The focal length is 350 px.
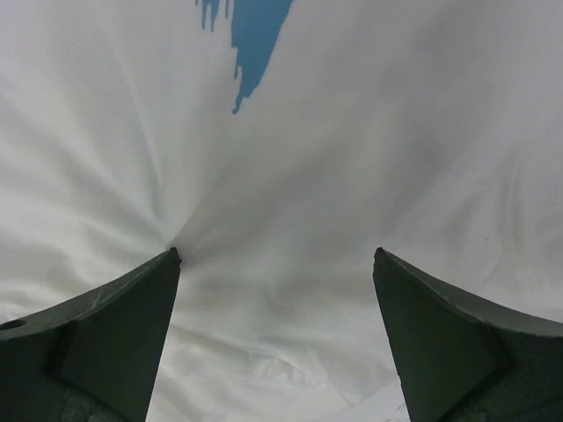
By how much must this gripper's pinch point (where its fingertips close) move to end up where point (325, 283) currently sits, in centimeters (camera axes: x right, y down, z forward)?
(2.4, 1.4, 1.6)

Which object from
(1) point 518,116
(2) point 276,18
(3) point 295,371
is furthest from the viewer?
(3) point 295,371

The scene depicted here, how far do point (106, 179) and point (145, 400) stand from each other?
81 mm

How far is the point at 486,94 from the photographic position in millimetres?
127

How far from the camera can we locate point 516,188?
0.482 feet

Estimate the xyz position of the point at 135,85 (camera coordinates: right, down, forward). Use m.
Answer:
(-0.050, -0.043, 0.117)

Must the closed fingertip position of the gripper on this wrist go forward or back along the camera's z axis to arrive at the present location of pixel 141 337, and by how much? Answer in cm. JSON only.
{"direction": "back", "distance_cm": 4.0}

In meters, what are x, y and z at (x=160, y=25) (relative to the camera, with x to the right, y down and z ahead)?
(-0.038, -0.060, 0.109)

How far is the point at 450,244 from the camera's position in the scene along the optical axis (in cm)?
15.9

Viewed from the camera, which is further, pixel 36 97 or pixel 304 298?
pixel 304 298

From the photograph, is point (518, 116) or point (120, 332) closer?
point (120, 332)

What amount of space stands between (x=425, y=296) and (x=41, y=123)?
13.9cm

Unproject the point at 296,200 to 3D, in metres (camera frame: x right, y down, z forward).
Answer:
(0.007, -0.005, 0.143)

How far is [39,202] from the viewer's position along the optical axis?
0.442ft

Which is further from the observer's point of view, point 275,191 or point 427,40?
point 275,191

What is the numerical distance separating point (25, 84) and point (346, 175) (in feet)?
0.388

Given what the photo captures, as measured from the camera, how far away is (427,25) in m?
0.114

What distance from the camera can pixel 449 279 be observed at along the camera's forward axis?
170 mm

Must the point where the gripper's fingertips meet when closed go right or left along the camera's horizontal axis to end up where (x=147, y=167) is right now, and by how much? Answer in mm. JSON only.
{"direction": "left", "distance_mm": 49}

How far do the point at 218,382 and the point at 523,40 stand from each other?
0.212 m

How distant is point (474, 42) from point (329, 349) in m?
0.157

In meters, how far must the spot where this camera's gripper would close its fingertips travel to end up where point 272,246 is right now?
0.007

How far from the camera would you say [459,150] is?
0.137 meters

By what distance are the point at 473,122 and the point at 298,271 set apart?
0.095 meters

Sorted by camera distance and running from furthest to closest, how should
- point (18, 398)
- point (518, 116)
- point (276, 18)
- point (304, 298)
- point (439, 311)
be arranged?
point (304, 298) → point (518, 116) → point (276, 18) → point (439, 311) → point (18, 398)

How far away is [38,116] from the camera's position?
4.70 inches

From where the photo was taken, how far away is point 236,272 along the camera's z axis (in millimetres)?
158
